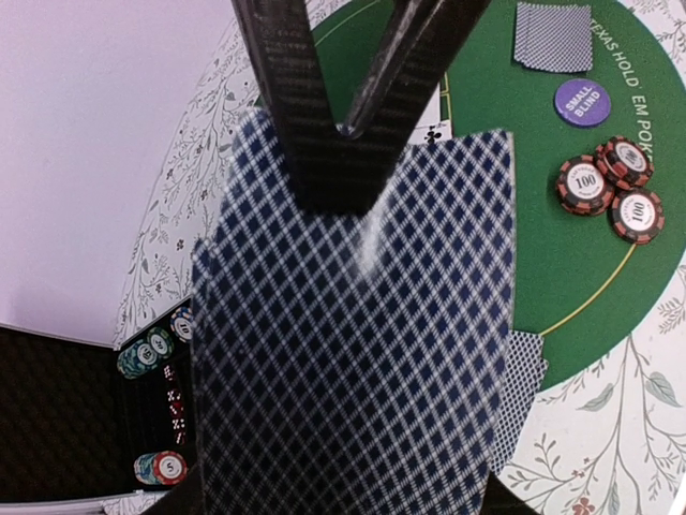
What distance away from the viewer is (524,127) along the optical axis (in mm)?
252

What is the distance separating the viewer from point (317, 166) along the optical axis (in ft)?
0.21

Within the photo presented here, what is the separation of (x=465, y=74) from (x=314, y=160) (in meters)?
0.29

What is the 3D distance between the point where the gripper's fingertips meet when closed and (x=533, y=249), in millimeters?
198

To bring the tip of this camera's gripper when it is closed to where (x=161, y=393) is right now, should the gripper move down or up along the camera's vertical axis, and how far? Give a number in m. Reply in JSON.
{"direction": "down", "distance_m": 0.117}

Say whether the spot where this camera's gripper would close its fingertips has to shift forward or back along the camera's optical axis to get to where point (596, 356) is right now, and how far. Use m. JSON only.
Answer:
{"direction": "forward", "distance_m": 0.096}

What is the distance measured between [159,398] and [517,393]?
1.268 feet

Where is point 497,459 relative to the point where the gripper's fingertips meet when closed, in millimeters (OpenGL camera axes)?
(106, -87, -110)

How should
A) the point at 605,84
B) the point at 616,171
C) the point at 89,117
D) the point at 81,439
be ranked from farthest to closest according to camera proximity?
the point at 89,117 → the point at 81,439 → the point at 605,84 → the point at 616,171

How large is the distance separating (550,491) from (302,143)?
0.26m

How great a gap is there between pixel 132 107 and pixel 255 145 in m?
0.56

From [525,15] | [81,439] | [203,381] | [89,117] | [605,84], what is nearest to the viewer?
[203,381]

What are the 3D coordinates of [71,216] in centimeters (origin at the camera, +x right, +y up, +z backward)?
(-39.6, 5.3, -43.8)

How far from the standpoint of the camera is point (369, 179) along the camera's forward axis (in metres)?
0.07

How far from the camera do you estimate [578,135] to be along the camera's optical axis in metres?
0.23

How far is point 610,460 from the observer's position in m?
0.16

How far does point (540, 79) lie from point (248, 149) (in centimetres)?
28.9

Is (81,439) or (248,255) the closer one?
(248,255)

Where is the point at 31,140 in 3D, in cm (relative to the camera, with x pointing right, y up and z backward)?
(-42.7, 15.5, -36.5)

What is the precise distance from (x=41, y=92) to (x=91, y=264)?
27.0 centimetres

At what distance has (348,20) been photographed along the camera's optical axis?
398mm

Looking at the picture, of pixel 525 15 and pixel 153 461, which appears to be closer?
pixel 525 15

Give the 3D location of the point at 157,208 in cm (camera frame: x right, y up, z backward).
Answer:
(-28.6, 6.8, -52.1)

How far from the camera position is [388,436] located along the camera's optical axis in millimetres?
60

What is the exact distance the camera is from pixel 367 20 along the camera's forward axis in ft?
1.25

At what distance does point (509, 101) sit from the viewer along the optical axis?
0.864 feet

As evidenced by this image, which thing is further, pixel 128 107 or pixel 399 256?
pixel 128 107
